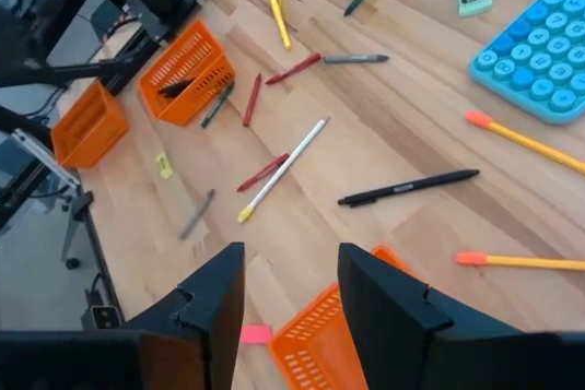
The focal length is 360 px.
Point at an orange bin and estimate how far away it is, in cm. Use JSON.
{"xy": [192, 60], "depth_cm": 61.2}
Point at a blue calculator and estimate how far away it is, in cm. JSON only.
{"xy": [545, 63], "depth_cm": 32.5}
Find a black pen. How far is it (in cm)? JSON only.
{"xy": [365, 198], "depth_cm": 39.6}
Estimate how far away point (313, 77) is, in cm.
49.1
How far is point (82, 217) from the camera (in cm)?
67.0
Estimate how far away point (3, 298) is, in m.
2.281
